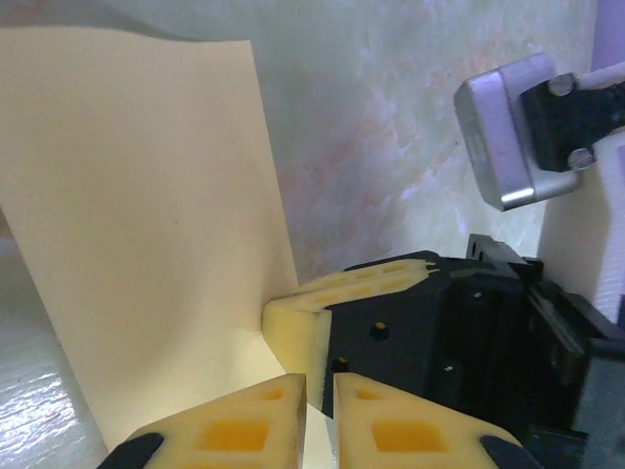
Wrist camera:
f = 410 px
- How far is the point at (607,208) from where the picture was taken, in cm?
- 10.9 centimeters
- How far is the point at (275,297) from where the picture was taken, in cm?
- 16.4 centimeters
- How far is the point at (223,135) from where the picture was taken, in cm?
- 13.9 centimeters
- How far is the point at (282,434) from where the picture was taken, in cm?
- 6.5 centimeters
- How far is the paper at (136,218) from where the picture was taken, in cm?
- 12.1 centimeters
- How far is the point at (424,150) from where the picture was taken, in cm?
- 23.2 centimeters
